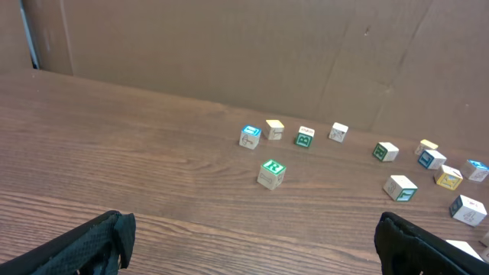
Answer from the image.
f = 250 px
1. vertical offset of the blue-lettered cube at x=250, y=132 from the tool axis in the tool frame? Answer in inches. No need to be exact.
Move the gripper 5 inches down.
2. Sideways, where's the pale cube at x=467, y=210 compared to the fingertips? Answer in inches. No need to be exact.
Maybe 13 inches right.
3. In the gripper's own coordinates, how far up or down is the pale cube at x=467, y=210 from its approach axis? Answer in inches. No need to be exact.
You'd move 7 inches down.
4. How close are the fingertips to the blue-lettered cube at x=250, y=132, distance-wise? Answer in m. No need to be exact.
Roughly 0.36 metres.
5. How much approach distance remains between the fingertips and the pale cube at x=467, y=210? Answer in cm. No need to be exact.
Estimated 22 centimetres.
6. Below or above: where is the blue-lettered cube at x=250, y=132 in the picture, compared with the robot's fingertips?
In the picture, the blue-lettered cube at x=250, y=132 is above the robot's fingertips.
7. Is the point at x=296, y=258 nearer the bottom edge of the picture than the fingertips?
Yes.
